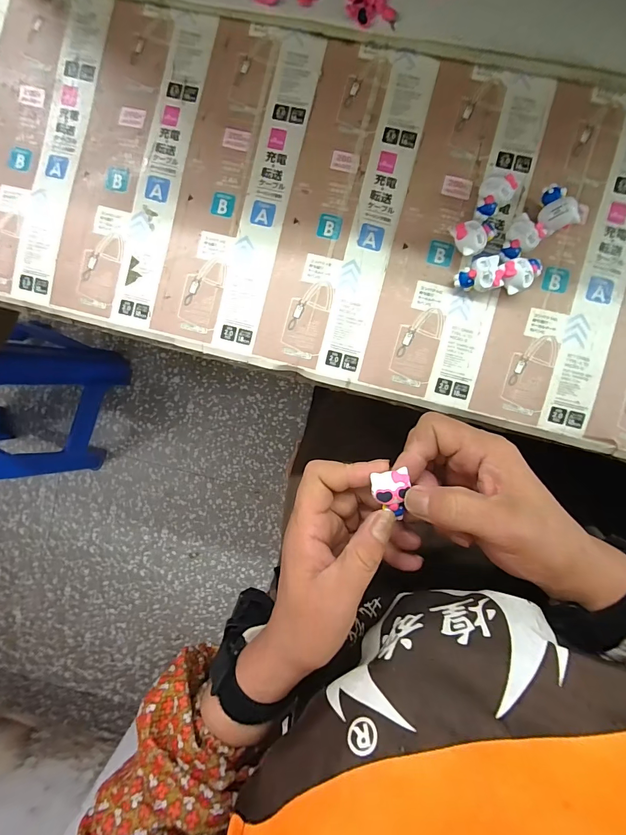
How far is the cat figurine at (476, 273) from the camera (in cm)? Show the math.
Endpoints: (454, 276), (496, 275)
Actual size ~ 3.4 cm
Apparent size = sqrt((496 - 454)**2 + (276 - 275)**2) = 42 px
Focal length ~ 370 px
Depth = focal length * actual size / apparent size = 370 * 3.4 / 42 = 30.0 cm
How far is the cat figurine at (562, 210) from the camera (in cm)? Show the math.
Endpoints: (551, 185), (551, 235)
Actual size ~ 4.0 cm
Apparent size = 235 - 185 = 50 px
Depth = focal length * actual size / apparent size = 370 * 4.0 / 50 = 29.6 cm
